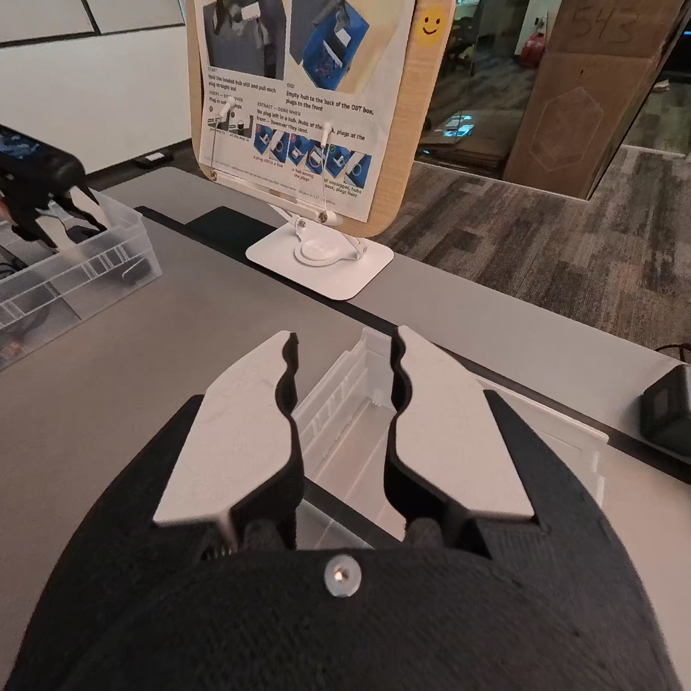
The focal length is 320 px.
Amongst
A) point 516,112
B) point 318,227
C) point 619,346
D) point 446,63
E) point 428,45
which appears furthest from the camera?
point 446,63

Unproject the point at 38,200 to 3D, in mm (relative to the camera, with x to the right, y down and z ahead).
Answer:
(-400, -187, 424)

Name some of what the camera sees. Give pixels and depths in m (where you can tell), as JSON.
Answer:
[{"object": "cardboard box", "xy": [593, 74], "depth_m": 1.808}, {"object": "clear bin", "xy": [90, 268]}, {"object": "sheet", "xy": [296, 95], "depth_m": 0.358}, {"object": "grey table", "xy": [151, 363], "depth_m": 0.412}]

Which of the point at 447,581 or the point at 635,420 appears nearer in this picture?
the point at 447,581

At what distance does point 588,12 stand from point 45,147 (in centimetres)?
254.9

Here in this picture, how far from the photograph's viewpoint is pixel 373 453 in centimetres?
33.4

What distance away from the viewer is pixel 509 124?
2.702m

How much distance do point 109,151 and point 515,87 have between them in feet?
15.402

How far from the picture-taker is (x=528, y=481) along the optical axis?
0.221 feet

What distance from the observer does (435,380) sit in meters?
0.097

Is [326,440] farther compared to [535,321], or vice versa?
[535,321]

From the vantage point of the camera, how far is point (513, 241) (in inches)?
73.99

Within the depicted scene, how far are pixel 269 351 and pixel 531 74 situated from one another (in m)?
6.417

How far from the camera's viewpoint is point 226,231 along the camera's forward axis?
619 mm

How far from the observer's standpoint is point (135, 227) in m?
0.455

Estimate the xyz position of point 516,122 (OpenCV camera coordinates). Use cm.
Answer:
(141.8, -184.0, 269.7)

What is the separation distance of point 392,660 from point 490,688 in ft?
0.040

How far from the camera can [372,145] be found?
0.331 meters
